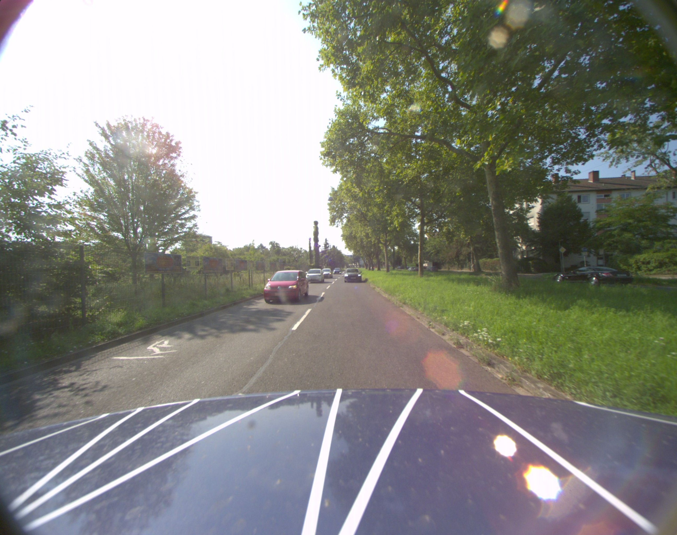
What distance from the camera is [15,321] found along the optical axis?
493 cm

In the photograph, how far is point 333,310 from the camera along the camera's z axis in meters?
9.12

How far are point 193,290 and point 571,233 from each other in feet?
147

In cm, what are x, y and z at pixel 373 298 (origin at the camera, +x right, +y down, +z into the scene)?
(174, 146, 1244)

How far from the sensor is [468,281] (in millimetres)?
14197

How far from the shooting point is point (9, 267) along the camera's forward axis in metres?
4.60

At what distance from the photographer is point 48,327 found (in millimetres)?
5070

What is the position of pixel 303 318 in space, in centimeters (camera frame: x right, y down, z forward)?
(-122, 160, 798)

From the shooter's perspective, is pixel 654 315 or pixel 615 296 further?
pixel 615 296

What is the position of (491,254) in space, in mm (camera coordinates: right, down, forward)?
(31117, -3161, 48704)

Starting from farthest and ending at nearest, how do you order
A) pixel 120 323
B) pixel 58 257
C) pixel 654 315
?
1. pixel 120 323
2. pixel 58 257
3. pixel 654 315

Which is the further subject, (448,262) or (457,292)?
(448,262)

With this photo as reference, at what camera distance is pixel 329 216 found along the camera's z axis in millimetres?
33961

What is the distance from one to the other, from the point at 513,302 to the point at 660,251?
27.0m

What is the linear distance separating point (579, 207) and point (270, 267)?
4292 cm

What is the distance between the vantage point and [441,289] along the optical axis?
11.2 meters

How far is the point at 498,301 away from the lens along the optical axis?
7878 millimetres

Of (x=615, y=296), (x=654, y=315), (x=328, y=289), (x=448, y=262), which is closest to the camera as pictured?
(x=654, y=315)

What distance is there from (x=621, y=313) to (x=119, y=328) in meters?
11.8

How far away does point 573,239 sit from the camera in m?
32.0

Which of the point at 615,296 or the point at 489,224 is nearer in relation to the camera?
the point at 615,296

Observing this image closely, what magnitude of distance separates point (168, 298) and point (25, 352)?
438 centimetres

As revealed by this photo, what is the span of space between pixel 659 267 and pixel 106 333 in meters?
35.3
